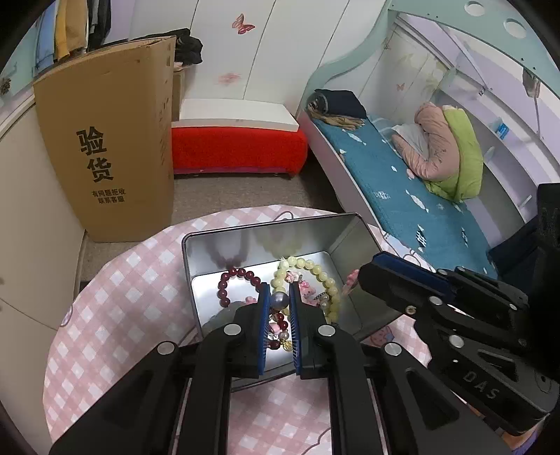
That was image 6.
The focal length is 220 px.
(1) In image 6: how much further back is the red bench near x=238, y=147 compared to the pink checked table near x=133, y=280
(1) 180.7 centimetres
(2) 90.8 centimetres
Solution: (2) 90.8 centimetres
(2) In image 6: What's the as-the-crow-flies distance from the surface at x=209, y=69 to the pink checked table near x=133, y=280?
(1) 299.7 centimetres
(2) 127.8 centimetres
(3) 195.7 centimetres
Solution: (2) 127.8 centimetres
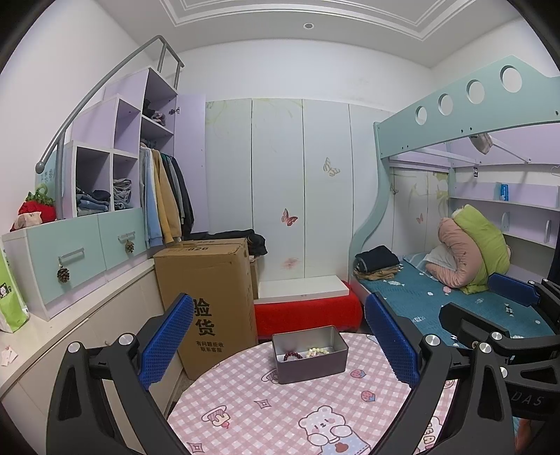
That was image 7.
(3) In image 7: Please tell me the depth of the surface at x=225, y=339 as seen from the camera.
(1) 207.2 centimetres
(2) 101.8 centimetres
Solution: (2) 101.8 centimetres
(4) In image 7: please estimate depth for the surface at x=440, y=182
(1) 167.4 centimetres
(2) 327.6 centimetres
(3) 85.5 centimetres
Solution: (1) 167.4 centimetres
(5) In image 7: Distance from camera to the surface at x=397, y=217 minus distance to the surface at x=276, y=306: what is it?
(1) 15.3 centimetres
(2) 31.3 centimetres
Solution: (2) 31.3 centimetres
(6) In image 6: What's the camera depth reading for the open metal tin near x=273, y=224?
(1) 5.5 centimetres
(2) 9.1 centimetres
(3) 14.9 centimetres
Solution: (3) 14.9 centimetres
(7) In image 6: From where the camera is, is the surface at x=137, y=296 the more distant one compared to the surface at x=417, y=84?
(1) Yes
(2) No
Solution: (2) No
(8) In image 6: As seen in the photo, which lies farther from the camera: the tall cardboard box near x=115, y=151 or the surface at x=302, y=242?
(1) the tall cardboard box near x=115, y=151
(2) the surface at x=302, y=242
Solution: (1) the tall cardboard box near x=115, y=151
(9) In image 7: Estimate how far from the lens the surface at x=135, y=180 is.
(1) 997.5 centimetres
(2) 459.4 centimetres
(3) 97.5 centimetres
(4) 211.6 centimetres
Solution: (3) 97.5 centimetres
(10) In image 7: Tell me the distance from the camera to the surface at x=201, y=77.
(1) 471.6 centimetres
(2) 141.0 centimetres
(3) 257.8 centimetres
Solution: (2) 141.0 centimetres
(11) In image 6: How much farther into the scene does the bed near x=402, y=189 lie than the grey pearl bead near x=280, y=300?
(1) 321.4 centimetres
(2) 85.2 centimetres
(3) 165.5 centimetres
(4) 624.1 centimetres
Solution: (2) 85.2 centimetres
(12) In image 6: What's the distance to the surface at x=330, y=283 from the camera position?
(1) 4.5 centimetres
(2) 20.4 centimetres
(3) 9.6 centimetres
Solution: (2) 20.4 centimetres
